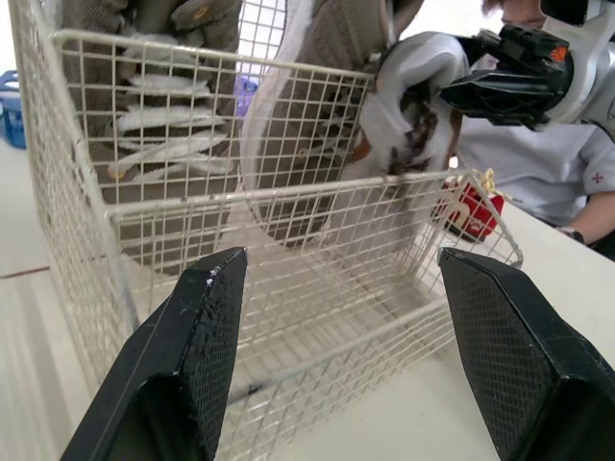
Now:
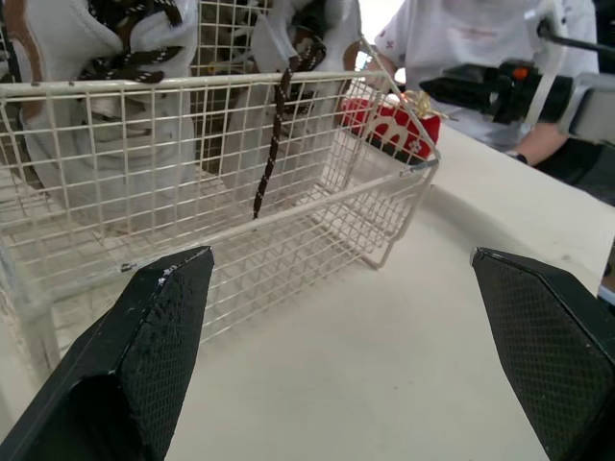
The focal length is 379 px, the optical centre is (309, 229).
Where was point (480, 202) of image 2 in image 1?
[547, 289]
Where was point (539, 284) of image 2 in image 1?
on the gripper
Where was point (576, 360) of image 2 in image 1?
on the gripper
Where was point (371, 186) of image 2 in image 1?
hidden
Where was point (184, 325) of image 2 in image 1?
on the gripper
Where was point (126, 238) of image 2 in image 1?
hidden
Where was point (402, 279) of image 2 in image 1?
hidden
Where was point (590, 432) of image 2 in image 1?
on the gripper
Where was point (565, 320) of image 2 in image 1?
on the gripper
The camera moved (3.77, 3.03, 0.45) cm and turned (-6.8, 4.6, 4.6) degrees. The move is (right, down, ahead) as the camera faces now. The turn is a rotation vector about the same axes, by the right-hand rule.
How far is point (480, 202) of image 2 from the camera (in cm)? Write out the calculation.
Same point in image 1: (547, 289)
Lens distortion: small
With the camera's turn undone = (547, 289) rotated by (6.8, -4.6, -4.6) degrees = (507, 225)
Disparity in x = 507 − 480 = 27 px
Pixels from centre = 507 − 309 = 198 px
Depth = (focal length × move right − pixels from centre × move ahead) / disparity = (379 × 3.77 − 198 × 0.45) / 27 = (1428.83 − 89.1) / 27 = 1339.73 / 27 = 49.6 cm
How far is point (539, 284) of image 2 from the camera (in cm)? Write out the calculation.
Same point in image 1: it moves with the camera, so can't triangulate
Estimated depth ≈ 7.3 cm
